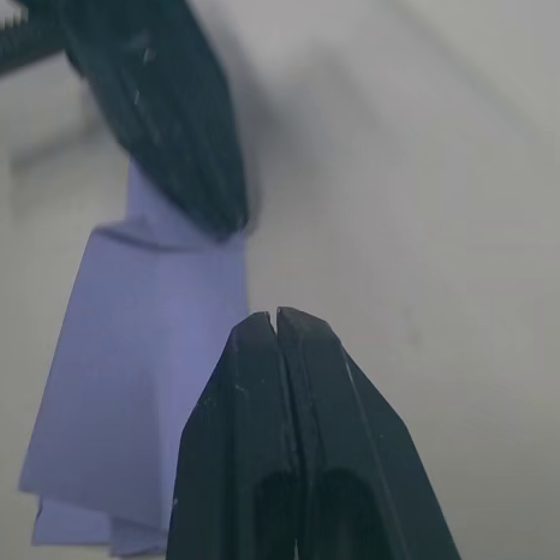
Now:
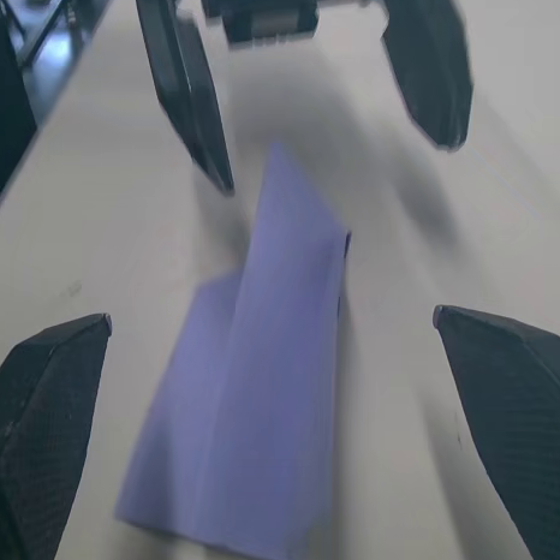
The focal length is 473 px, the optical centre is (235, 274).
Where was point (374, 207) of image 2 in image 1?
[268, 99]
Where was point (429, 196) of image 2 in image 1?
[327, 72]
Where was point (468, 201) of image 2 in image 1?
[370, 66]
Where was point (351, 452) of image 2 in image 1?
hidden
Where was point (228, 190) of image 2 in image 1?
moved
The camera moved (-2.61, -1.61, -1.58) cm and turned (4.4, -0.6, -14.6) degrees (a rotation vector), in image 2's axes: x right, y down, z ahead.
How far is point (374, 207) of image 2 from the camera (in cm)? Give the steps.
Same point in image 1: (268, 99)
Lens distortion: small
Without the rotation = (268, 99) rotated by (-4.4, 0.6, 14.6) degrees = (310, 153)
Shift in x = 310 − 374 = -64 px
Pixels from centre = 310 − 235 = 75 px
Depth = (focal length × move right − pixels from centre × move ahead) / shift = (473 × (-2.61) − 75 × (-1.58)) / (-64) = (-1234.53 − (-118.5)) / (-64) = -1116.03 / (-64) = 17.4 cm
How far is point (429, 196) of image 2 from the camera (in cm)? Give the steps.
Same point in image 1: (327, 72)
Lens distortion: small
Without the rotation = (327, 72) rotated by (-4.4, 0.6, 14.6) degrees = (372, 142)
Shift in x = 372 − 429 = -57 px
Pixels from centre = 372 − 235 = 137 px
Depth = (focal length × move right − pixels from centre × move ahead) / shift = (473 × (-2.61) − 137 × (-1.58)) / (-57) = (-1234.53 − (-216.46)) / (-57) = -1018.07 / (-57) = 17.9 cm
